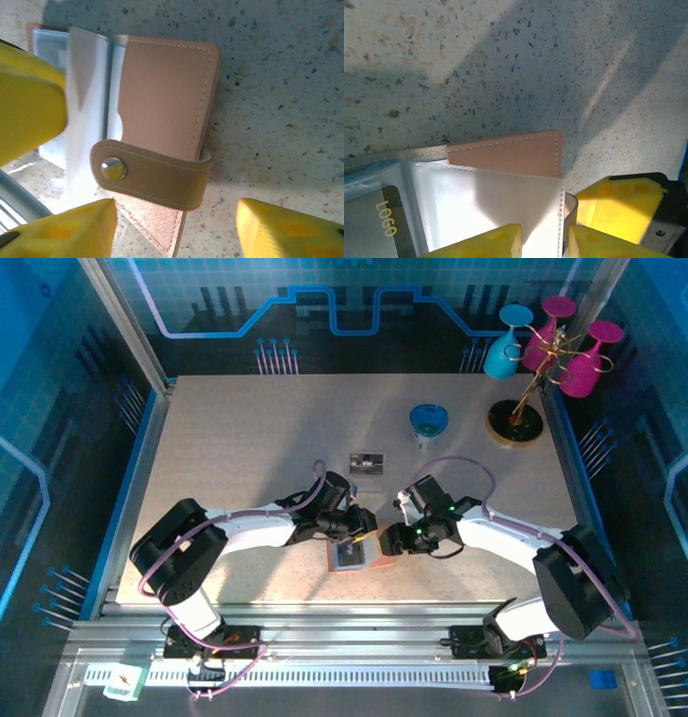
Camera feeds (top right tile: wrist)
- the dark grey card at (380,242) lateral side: Left
